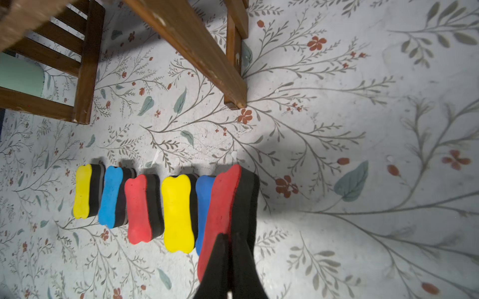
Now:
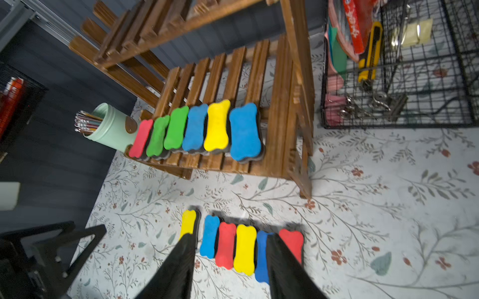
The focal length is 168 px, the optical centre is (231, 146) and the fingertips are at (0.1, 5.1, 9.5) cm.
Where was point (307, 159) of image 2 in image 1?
[238, 47]
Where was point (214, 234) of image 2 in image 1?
[115, 193]
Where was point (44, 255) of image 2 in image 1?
out of view
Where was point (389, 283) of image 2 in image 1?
[363, 210]
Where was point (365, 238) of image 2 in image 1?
[326, 148]
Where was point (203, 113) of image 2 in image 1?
out of view
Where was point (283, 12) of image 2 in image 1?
out of view
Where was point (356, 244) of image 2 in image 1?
[313, 161]
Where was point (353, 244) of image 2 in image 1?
[309, 162]
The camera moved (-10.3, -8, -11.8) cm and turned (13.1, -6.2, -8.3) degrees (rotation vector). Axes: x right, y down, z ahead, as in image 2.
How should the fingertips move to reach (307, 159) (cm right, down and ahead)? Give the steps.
Match in image 1: (238, 47)
Lens distortion: small
Corrected for the turn = (238, 47) rotated by (-13.1, 6.2, 8.3) degrees = (265, 95)
Shift in y = 95 − 159 = -64 px
Pixels from centre = 95 − 146 = -51 px
Depth = (focal length × move down − pixels from centre × move ahead) / shift = (168 × (-8) − (-51) × (-11.8)) / (-64) = (-1344 − 601.8) / (-64) = -1945.8 / (-64) = 30.4 cm
Right of the camera ≈ 13.8 cm
Down from the camera ≈ 2.2 cm
From the fingertips = (right, down, depth) − fingertips = (13.8, 2.2, 30.4) − (0.1, 5.1, 9.5) = (13.7, -2.9, 20.9) cm
Would closing now pinch that exact spot? no
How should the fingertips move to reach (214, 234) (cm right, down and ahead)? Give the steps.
Match in image 1: (115, 193)
Lens distortion: small
Corrected for the turn = (115, 193) rotated by (-13.1, 6.2, 8.3) degrees = (124, 216)
Shift in x = 124 − 214 = -90 px
Pixels from centre = 124 − 231 = -107 px
Depth = (focal length × move right − pixels from centre × move ahead) / shift = (168 × (-10.3) − (-107) × (-11.8)) / (-90) = (-1730.4 − 1262.6) / (-90) = -2993 / (-90) = 33.3 cm
Right of the camera ≈ -3.5 cm
Down from the camera ≈ 16.3 cm
From the fingertips = (right, down, depth) − fingertips = (-3.5, 16.3, 33.3) − (0.1, 5.1, 9.5) = (-3.6, 11.2, 23.8) cm
Would closing now pinch that exact spot? no
